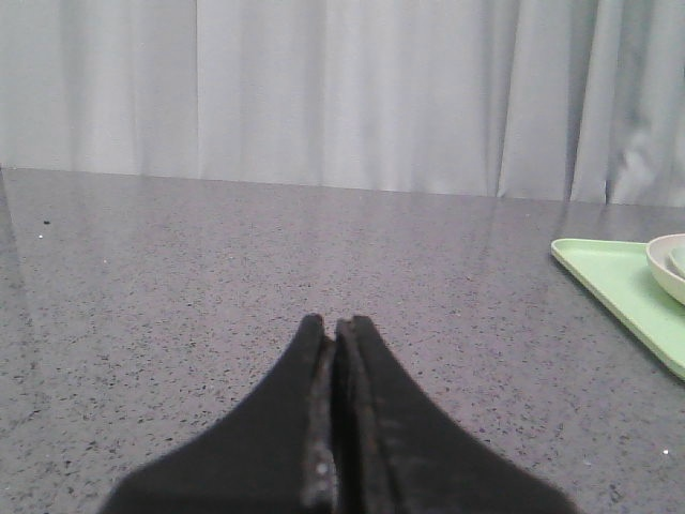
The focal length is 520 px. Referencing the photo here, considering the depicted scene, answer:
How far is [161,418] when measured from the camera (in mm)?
260

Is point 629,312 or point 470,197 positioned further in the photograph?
point 470,197

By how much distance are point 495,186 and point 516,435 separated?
555 millimetres

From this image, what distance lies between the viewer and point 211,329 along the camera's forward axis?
13.70 inches

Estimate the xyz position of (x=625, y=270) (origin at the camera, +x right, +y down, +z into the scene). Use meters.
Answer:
(0.264, 0.035, 0.494)

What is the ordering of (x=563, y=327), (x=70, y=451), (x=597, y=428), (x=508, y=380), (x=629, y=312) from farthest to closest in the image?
(x=629, y=312) > (x=563, y=327) > (x=508, y=380) > (x=597, y=428) > (x=70, y=451)

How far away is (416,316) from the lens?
1.252 ft

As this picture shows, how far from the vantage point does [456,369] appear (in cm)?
31.7

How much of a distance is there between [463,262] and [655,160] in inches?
17.67

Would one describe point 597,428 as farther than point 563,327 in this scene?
No

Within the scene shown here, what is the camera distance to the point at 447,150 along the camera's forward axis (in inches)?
29.76

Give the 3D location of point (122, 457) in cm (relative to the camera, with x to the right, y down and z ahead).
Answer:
(-9.8, 9.9, 23.4)

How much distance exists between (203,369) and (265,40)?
1.733 ft

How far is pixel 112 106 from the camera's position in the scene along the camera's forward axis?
0.738 metres

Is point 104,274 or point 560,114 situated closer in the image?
point 104,274

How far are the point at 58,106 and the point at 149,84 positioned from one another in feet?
0.439

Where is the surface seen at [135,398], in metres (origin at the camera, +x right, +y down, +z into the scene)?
(-0.108, 0.086, 0.274)

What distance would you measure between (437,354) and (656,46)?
616 millimetres

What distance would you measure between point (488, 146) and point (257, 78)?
0.339 metres

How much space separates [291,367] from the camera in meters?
0.092

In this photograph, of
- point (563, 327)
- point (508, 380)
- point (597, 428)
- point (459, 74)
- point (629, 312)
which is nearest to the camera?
point (597, 428)

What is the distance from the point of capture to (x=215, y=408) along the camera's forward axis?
270 millimetres

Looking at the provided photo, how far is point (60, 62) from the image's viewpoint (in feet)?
2.356
